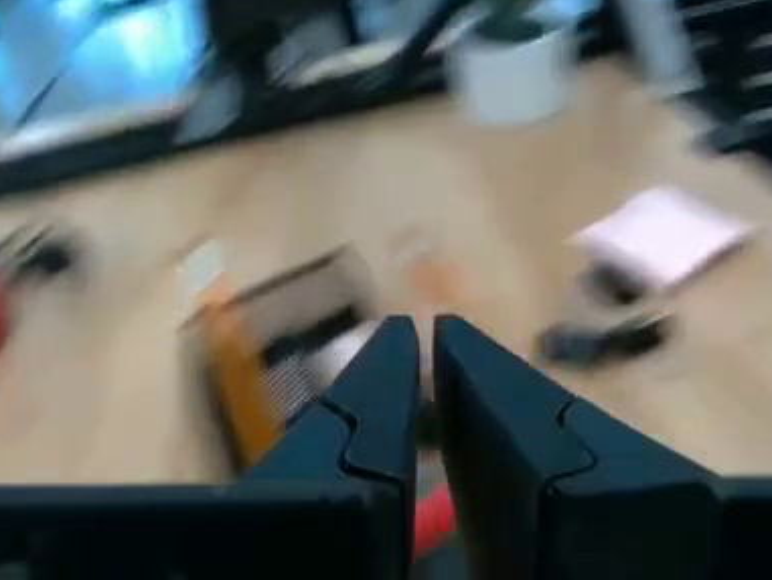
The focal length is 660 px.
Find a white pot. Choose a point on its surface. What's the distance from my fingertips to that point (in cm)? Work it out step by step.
Where the fingertips would meet: at (417, 337), depth ~ 11.0 cm
White pot: at (509, 76), depth ~ 56.1 cm
Ahead = object depth - fingertip depth = 56.1 - 11.0 = 45.1 cm
Right of the fingertips ~ 12.1 cm
Down from the fingertips ~ -14.4 cm
Straight-line distance = sqrt(ahead**2 + right**2 + down**2) = sqrt(45.1**2 + 12.1**2 + (-14.4)**2) = 48.9 cm
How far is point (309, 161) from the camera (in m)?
0.606
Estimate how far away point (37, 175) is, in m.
0.664
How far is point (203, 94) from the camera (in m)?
0.729
